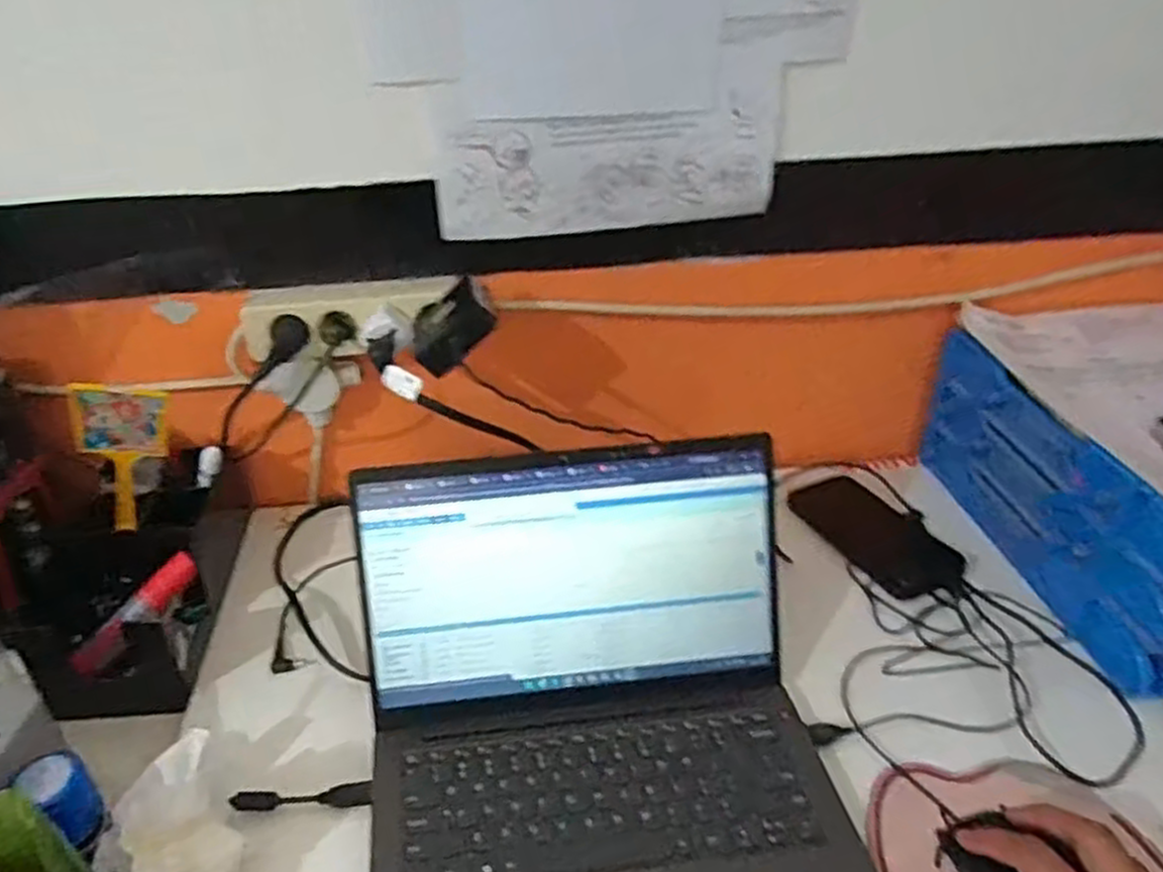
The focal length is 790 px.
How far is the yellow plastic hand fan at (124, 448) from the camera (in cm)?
61.8
